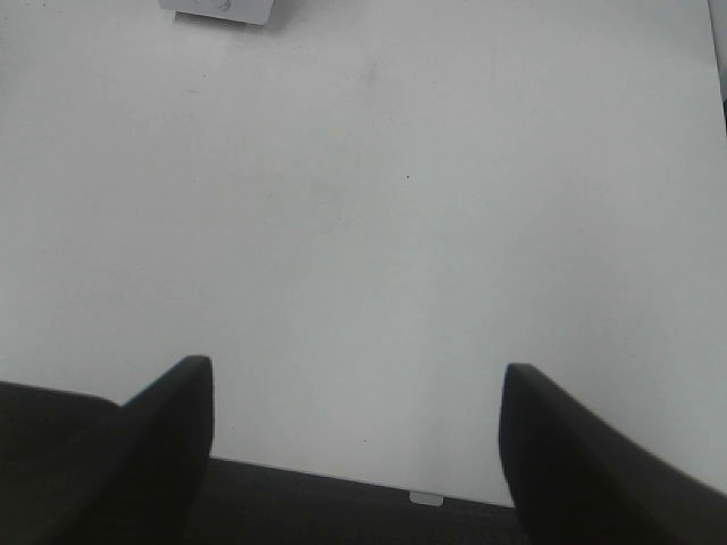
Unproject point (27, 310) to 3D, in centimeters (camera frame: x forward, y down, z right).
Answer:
(38.3, 4.0, -22.5)

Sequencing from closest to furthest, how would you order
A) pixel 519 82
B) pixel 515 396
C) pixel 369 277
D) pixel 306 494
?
pixel 515 396 → pixel 306 494 → pixel 369 277 → pixel 519 82

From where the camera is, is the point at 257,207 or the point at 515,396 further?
the point at 257,207

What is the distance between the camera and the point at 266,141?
445 mm

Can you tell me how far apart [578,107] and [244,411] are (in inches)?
13.98

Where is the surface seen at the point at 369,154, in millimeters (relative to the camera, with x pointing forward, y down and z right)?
(445, -76, 4)

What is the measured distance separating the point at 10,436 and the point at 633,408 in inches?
15.53

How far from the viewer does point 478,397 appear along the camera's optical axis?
375 mm

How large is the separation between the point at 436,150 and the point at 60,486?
40.8cm

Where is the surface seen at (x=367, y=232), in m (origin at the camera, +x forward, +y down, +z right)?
(0.419, -0.014, 0.002)

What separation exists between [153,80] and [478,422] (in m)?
0.361

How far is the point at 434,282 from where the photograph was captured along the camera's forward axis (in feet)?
1.332

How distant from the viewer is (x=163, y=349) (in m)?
0.378

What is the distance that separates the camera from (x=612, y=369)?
38.9cm

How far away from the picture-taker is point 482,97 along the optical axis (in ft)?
1.552

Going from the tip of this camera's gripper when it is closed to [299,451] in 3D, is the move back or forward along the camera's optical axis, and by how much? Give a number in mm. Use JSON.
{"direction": "forward", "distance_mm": 236}

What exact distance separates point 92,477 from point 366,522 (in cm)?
30.1

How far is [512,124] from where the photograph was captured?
46.4 centimetres

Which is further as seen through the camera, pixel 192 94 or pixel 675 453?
pixel 192 94

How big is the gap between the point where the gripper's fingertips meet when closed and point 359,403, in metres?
0.258

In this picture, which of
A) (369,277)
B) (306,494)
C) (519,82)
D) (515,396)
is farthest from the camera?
(519,82)

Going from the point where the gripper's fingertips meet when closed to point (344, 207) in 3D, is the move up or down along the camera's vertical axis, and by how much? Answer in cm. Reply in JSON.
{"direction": "up", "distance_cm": 6.5}

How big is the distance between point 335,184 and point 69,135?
20.6 cm

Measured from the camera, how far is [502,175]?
0.445m

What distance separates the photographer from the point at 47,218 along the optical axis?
41.0 cm

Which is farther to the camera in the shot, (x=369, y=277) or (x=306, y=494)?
(x=369, y=277)

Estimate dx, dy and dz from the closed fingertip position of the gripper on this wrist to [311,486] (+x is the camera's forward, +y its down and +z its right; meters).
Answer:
(0.226, 0.111, -0.032)
